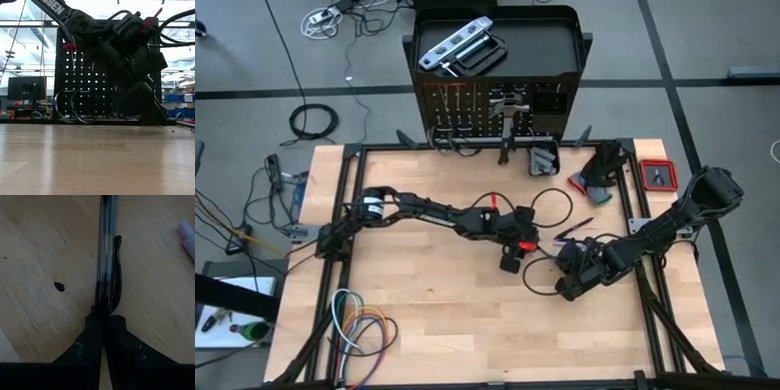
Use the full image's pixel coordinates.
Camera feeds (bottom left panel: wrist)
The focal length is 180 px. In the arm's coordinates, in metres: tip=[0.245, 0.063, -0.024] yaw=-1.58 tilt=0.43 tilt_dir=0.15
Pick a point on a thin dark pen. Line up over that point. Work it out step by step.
Thin dark pen: pixel (106, 254)
Where the gripper would land: (101, 322)
Offset right in the image: about 0.002 m
Offset up in the image: about 0.038 m
Image right, in the arm's axes = (cos(yaw), sin(yaw)) = (cos(-1.58), sin(-1.58)) = (-0.009, -1.000)
Image up, in the arm's axes = (-sin(yaw), cos(yaw)) = (1.000, -0.009)
Move = offset right * image right + offset up * image up = 0.002 * (-0.009, -1.000) + 0.038 * (1.000, -0.009) = (0.038, -0.002) m
Goal = tip + move = (0.245, 0.063) + (0.038, -0.002) = (0.283, 0.061) m
Length of the move = sqrt(0.038^2 + (-0.002)^2) = 0.038 m
Lined up before moving (within 0.02 m)? 0.038 >= 0.02, so no
